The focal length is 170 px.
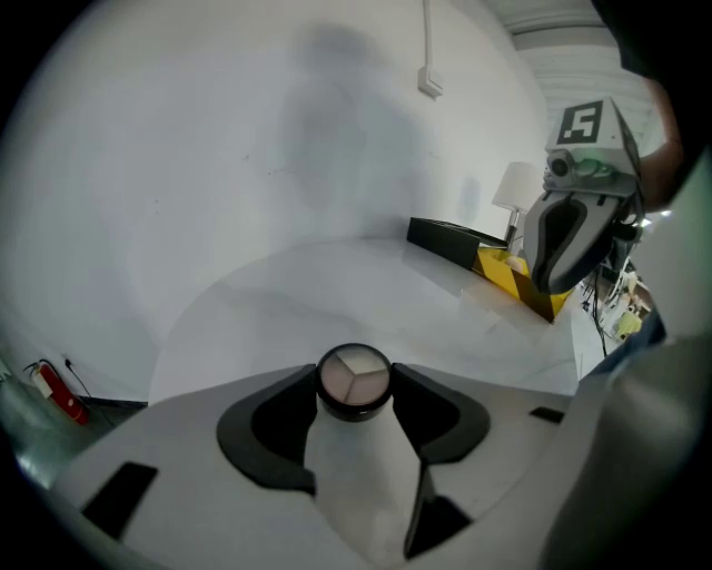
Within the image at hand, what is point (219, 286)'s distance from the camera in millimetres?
222

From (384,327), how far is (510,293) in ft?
0.994

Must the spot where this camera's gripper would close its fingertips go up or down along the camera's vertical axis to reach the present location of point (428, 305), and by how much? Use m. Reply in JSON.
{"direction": "up", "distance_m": 0.023}

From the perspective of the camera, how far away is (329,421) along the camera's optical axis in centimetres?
9.4

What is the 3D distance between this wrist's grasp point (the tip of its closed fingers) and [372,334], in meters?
0.060

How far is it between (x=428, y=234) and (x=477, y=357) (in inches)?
15.89

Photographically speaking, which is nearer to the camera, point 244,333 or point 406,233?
point 244,333

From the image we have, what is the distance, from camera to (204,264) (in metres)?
0.359

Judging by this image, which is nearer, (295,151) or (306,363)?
(306,363)

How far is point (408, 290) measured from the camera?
25.6 cm

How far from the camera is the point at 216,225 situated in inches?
13.29

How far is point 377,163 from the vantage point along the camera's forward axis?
432 millimetres

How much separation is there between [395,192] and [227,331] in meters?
0.564

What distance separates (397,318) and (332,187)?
0.396m

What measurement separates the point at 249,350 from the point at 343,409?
0.107 metres

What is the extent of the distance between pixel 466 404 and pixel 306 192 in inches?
18.99

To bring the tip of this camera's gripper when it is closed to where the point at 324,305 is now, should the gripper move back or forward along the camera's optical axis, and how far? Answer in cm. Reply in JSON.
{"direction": "forward", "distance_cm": 9.5}

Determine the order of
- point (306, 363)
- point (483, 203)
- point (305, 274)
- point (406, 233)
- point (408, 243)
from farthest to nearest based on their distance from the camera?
point (483, 203) → point (406, 233) → point (408, 243) → point (305, 274) → point (306, 363)

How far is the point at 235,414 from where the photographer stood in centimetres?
4.0

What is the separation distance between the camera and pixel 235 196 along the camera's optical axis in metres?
0.330

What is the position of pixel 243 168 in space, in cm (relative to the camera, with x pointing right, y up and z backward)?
(-26.2, 27.4, -30.8)

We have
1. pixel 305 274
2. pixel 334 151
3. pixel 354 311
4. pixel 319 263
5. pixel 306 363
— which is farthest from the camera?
pixel 334 151

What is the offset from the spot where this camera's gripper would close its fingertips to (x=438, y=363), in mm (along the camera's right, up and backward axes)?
(72, -22, -30)

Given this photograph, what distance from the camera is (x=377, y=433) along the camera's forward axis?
0.088 meters

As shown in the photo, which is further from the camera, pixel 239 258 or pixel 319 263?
pixel 239 258

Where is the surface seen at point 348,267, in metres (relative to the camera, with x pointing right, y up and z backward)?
(-0.009, 0.030, -0.311)

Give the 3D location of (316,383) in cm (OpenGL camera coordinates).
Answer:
(-2.2, -6.0, -9.1)
